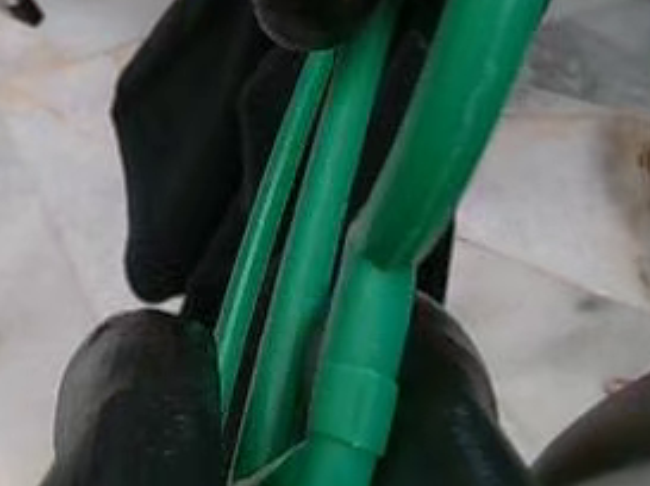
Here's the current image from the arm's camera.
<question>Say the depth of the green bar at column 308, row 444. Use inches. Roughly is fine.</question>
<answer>3 in</answer>
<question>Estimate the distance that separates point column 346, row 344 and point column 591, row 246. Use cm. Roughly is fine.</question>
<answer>103 cm</answer>
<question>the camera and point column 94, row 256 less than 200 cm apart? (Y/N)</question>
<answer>Y</answer>
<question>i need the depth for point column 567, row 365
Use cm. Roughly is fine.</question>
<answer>98 cm</answer>
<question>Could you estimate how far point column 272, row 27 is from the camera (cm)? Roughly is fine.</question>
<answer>8 cm</answer>
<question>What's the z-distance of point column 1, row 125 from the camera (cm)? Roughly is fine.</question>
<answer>99 cm</answer>
